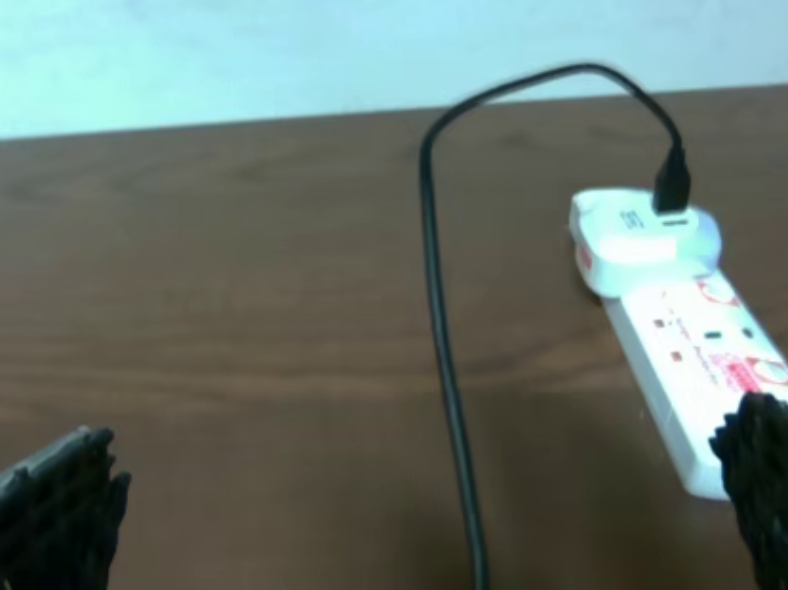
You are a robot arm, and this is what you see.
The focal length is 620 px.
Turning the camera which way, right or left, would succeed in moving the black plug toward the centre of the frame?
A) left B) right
B) right
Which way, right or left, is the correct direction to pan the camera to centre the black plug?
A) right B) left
A) right
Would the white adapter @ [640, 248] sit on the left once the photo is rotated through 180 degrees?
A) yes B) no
A) yes
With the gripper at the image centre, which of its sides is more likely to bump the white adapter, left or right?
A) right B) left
A) right
